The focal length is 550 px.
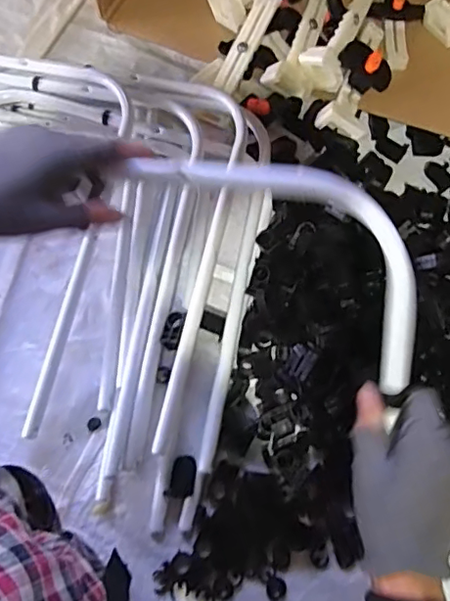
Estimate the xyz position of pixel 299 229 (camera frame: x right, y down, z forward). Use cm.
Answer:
(9.2, -8.7, 65.5)

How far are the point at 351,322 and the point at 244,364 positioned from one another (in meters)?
0.14

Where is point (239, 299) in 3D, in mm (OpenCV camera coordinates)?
(19, -3, 651)

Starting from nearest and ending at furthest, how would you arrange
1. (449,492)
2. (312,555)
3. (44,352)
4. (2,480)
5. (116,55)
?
(2,480) → (449,492) → (312,555) → (44,352) → (116,55)

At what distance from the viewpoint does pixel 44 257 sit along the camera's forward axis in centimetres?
71.4

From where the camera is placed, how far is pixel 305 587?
0.58 meters

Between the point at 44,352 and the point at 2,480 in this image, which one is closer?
the point at 2,480

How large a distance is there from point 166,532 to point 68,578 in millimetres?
326

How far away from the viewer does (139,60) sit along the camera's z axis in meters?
0.81

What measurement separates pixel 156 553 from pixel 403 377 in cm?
35.0

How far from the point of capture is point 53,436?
0.64m

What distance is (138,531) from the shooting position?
603mm

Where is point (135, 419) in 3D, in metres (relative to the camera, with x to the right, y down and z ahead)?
(-0.093, 0.126, 0.612)

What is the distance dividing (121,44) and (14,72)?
0.17 metres

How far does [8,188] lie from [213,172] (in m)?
0.14

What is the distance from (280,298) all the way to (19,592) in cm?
42.0

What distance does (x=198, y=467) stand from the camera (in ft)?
1.95

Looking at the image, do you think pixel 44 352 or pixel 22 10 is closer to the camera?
pixel 44 352

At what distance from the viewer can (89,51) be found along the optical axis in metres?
0.82

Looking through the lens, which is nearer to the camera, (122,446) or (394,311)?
(394,311)

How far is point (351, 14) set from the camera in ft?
2.41

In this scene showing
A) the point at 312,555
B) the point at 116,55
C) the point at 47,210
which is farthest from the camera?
the point at 116,55

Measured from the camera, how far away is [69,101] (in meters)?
0.73
